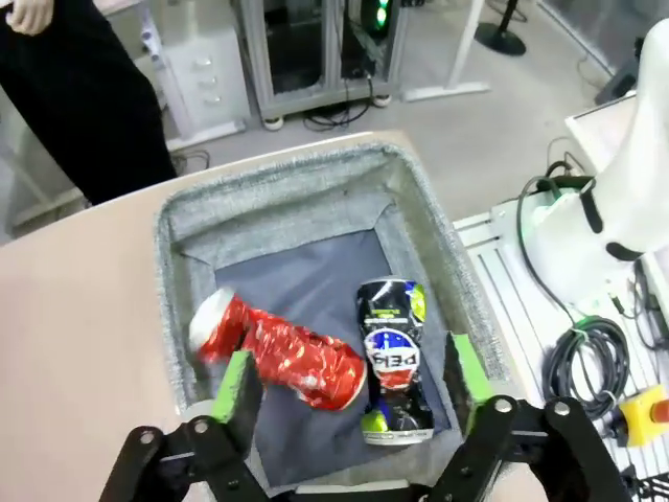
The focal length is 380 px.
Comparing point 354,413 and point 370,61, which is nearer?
point 354,413

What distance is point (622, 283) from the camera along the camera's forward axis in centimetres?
47.5

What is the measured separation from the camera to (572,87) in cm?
180.3

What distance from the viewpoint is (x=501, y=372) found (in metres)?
0.24

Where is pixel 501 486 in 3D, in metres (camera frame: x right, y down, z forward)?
(0.150, 0.208, 0.274)

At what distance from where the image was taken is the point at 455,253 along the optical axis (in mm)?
281

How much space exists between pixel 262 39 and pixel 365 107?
1.976ft

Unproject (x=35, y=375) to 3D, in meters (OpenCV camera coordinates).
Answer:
(-0.315, 0.125, 0.295)

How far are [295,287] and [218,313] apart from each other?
105mm

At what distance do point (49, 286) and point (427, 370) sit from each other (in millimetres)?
404

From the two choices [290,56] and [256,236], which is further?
[290,56]

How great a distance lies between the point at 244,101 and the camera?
4.838 feet

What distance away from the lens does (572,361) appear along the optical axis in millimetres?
438

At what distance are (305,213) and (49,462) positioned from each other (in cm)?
36.7

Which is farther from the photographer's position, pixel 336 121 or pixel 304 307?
pixel 336 121

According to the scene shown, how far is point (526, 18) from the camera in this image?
83.52 inches

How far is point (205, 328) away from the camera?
0.802ft
